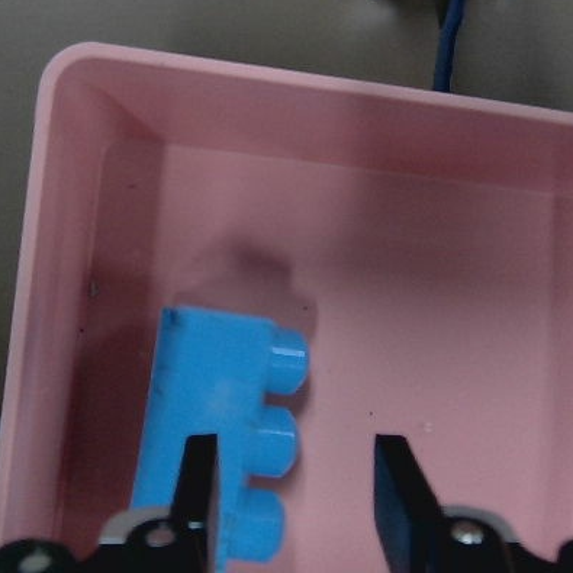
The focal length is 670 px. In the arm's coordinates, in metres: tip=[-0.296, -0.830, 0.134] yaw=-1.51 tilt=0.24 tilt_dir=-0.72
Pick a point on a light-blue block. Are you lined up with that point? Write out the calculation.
Light-blue block: at (218, 361)
Spot straight below the gripper: (249, 397)
Error right in the image ~ -0.011 m
Error up in the image ~ 0.014 m
Image right, in the arm's axes = (cos(yaw), sin(yaw)) = (cos(-1.51), sin(-1.51)) = (0.061, -0.998)
Image up, in the arm's axes = (-sin(yaw), cos(yaw)) = (0.998, 0.061)
Move = error right * image right + error up * image up = -0.011 * (0.061, -0.998) + 0.014 * (0.998, 0.061) = (0.013, 0.012) m
Target = tip + move = (-0.296, -0.830) + (0.013, 0.012) = (-0.283, -0.818) m
Distance to move = sqrt(0.013**2 + 0.012**2) = 0.018 m
Lined up (within 0.02 m)? 0.018 < 0.02, so yes
